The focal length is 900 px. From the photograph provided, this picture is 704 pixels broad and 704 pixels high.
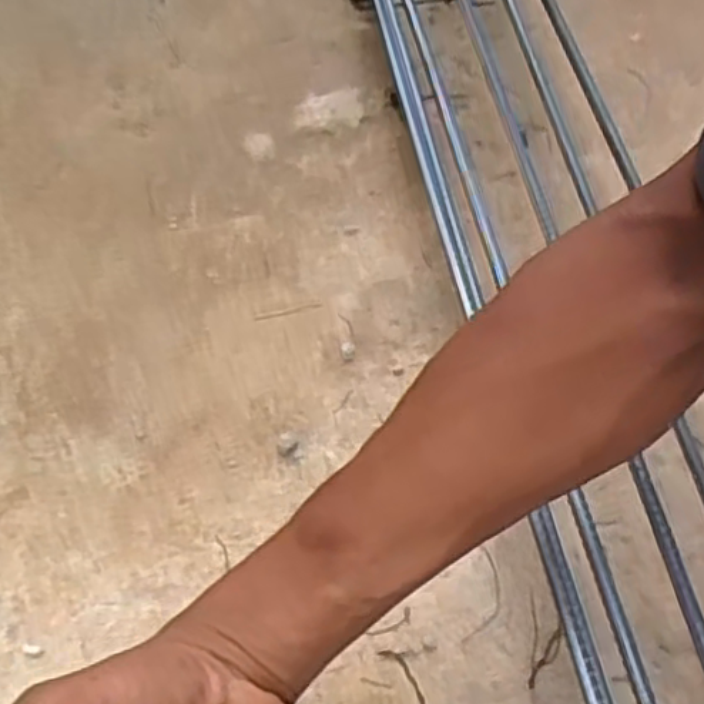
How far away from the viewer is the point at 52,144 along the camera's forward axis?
73.6 cm

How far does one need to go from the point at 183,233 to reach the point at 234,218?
0.122 feet

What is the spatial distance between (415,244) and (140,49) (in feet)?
1.009

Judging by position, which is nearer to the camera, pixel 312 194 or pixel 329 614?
pixel 329 614

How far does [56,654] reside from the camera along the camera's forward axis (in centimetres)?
50.8

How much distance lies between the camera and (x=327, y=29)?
0.771 metres

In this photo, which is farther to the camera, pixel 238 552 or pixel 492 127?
pixel 492 127

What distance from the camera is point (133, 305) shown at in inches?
25.15

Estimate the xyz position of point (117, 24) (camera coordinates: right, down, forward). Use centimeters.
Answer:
(-18.8, -26.8, 80.1)

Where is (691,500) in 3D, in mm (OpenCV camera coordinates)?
(204, 89, 511)

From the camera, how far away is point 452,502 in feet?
1.070

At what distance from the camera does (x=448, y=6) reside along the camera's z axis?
760 mm

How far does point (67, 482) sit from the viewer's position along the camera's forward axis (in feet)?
1.869

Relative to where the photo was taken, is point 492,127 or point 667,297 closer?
point 667,297

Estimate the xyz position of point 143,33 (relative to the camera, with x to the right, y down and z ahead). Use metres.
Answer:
(-0.166, -0.259, 0.792)

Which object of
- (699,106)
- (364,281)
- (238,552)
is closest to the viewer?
(238,552)

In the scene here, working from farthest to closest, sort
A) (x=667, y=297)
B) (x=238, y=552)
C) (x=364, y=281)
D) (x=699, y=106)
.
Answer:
1. (x=699, y=106)
2. (x=364, y=281)
3. (x=238, y=552)
4. (x=667, y=297)

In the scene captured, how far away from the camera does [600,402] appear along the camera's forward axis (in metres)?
0.316

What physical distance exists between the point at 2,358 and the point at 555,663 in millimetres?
406

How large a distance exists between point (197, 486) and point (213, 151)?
285 mm

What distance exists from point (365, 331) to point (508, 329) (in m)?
0.281

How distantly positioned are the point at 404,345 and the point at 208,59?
32.6 centimetres

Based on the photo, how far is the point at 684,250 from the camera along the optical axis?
0.304m
